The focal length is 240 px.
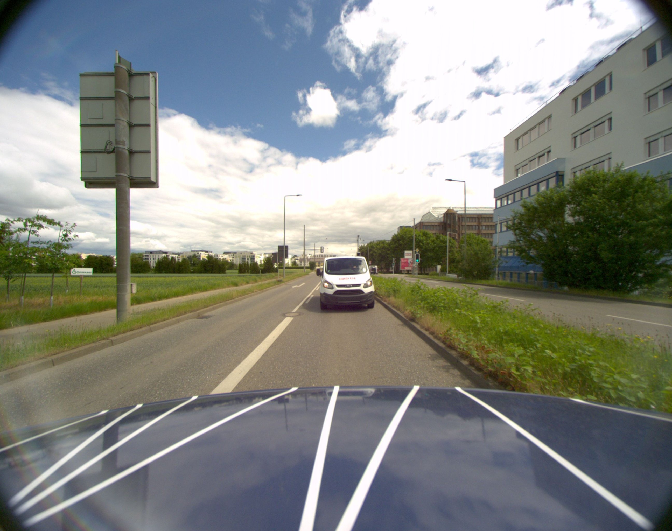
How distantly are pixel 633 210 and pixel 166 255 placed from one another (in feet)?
268

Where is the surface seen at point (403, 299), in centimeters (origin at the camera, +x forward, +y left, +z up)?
(885, -250, -116)

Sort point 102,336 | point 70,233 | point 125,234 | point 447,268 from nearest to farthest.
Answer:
point 102,336, point 125,234, point 70,233, point 447,268

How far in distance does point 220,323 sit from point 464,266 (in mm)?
23038

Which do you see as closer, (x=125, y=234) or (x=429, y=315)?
(x=429, y=315)

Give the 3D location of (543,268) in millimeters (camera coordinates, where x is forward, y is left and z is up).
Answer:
(13701, -11954, -6)

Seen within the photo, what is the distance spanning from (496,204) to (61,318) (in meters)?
45.6

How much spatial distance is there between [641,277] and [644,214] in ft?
11.0

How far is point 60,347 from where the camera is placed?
4630 mm

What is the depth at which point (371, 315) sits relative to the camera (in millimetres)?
7945

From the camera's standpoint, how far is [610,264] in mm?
10563

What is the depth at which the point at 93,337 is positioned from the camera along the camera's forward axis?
5483 mm

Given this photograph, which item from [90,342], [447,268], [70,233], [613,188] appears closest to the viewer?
[90,342]

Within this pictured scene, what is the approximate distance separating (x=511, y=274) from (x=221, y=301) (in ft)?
113

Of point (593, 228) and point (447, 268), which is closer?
point (593, 228)

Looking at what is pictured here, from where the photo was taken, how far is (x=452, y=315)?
5805mm

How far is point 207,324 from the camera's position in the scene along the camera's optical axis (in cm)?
736

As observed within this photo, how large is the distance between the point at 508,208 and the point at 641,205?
26798mm

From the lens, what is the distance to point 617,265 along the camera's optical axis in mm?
10568

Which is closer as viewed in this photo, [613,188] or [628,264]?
[628,264]

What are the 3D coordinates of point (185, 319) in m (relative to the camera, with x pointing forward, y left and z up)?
(7.44, 4.78, -1.61)

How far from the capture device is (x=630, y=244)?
9444 mm

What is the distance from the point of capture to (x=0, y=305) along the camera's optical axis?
1522 cm
